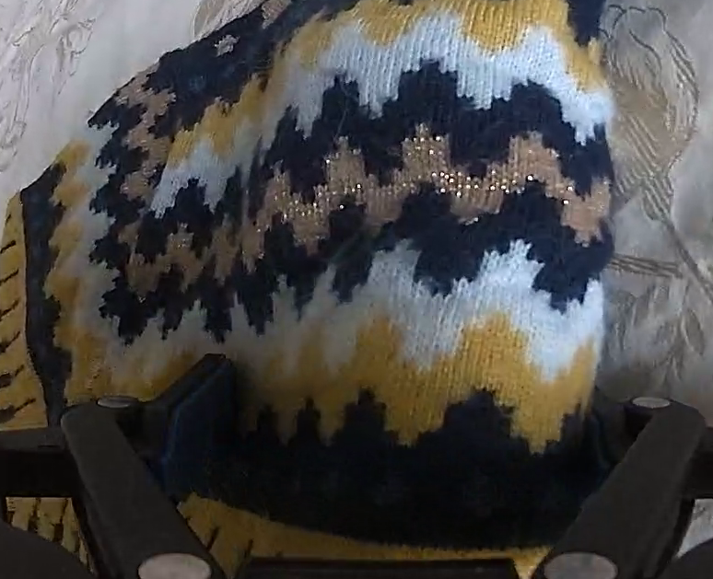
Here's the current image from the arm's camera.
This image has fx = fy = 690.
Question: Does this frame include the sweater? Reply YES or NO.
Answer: YES

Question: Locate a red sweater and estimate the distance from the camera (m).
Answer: There isn't a red sweater in this view.

